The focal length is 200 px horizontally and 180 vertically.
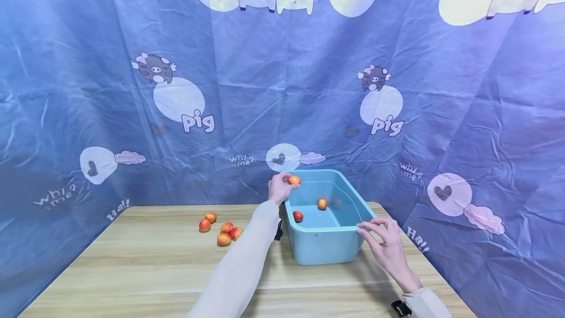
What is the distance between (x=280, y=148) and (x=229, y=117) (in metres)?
0.206

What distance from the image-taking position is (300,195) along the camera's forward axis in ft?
2.537

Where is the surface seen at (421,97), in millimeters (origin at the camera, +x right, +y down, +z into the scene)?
(434, -208, 618)

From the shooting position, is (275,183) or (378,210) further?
(378,210)

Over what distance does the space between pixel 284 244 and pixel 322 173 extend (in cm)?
30.2

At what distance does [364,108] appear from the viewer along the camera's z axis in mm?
652

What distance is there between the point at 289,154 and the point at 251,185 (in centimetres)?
20.0

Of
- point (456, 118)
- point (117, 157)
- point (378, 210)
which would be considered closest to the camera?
point (456, 118)

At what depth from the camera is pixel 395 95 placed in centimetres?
63.4

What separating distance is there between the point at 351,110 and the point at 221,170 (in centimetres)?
49.4

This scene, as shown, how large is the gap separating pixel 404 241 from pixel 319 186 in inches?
12.85

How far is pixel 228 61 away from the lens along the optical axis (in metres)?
0.547

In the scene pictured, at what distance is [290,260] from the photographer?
0.587 m

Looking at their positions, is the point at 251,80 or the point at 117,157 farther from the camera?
the point at 117,157

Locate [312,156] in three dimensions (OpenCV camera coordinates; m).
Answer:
(0.123, -0.010, 0.731)

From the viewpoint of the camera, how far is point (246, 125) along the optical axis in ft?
2.110

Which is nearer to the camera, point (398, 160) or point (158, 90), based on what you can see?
point (158, 90)

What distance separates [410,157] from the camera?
68.2cm

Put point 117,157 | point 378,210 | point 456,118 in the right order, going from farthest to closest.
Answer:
point 378,210 > point 117,157 > point 456,118

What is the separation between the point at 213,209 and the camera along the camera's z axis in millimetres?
757

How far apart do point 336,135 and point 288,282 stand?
501mm

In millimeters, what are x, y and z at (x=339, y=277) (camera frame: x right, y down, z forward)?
(162, 346, 538)

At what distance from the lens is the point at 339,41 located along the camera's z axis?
54.6 cm
